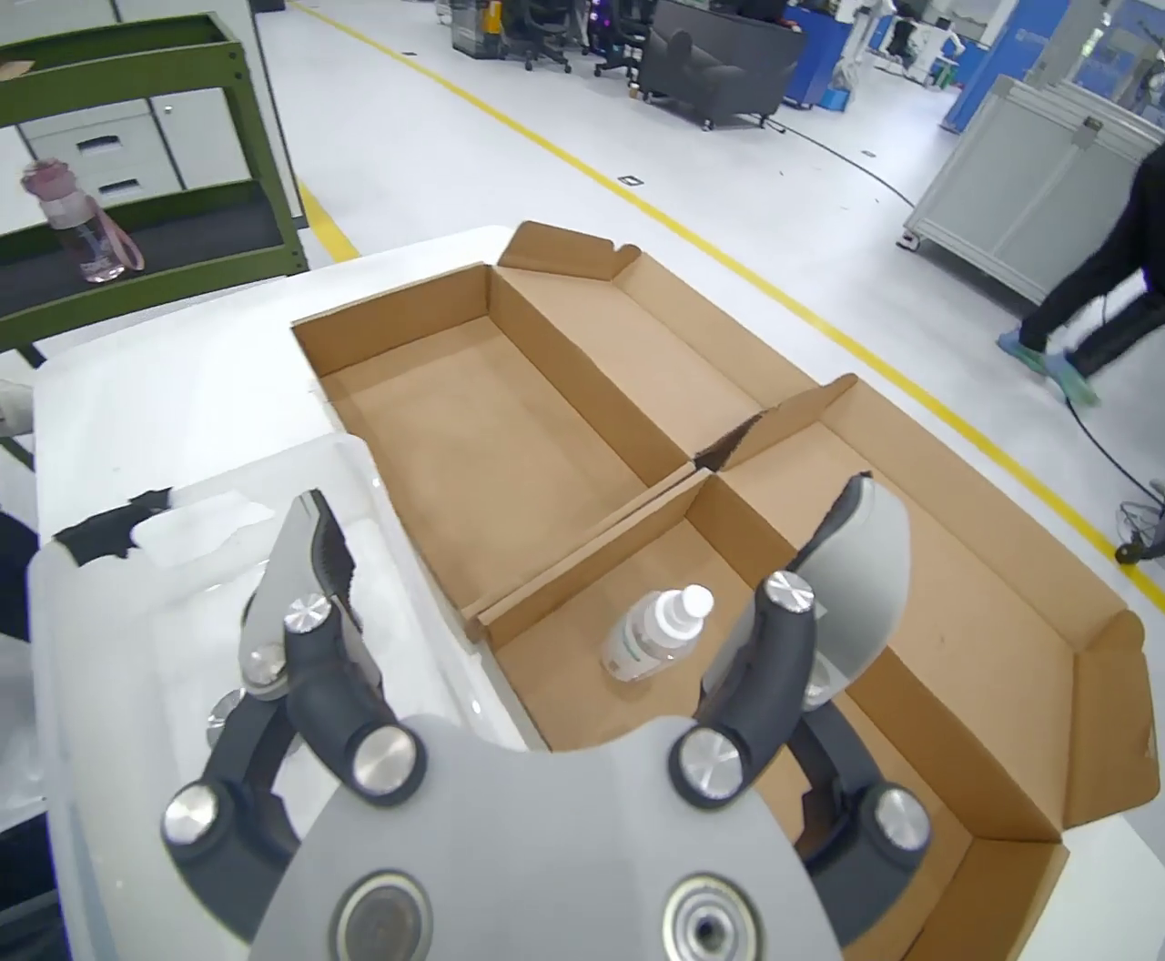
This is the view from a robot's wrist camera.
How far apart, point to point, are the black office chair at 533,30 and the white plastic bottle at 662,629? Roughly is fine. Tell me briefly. Roughly 4556mm in a straight line.
